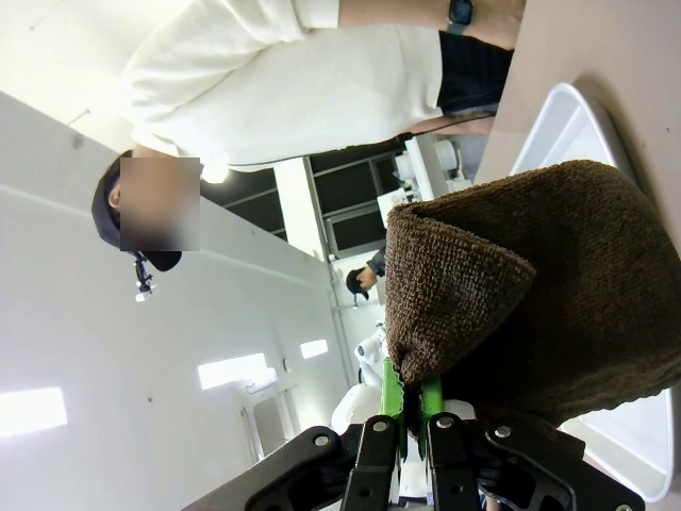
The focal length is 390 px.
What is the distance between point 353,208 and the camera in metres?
5.971

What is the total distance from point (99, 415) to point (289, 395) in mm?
2237

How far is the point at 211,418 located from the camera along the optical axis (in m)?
2.448

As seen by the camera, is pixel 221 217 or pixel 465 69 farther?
pixel 221 217

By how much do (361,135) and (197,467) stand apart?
229.3cm

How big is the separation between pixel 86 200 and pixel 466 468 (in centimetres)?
231.7

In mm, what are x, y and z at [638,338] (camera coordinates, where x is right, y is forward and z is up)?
(110, 108, -26)

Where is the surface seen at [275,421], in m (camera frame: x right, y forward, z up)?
(-0.530, 3.236, -1.361)

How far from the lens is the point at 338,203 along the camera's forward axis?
236.45 inches

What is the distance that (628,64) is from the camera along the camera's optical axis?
0.174m

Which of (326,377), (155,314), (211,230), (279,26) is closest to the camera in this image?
(279,26)

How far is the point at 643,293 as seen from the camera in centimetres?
10.6

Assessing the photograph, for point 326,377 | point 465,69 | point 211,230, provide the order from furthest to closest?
point 326,377 > point 211,230 > point 465,69

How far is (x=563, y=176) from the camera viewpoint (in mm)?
111

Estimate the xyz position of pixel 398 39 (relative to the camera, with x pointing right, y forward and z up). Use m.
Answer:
(0.096, 0.513, 0.343)

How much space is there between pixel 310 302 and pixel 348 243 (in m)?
1.468

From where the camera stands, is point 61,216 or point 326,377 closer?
point 61,216

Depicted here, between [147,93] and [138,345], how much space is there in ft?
6.262

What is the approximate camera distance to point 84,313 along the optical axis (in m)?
1.708

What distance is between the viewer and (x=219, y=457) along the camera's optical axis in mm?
2374

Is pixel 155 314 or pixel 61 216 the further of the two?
pixel 155 314

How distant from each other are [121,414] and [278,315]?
2.292m

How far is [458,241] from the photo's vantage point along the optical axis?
10.6 cm
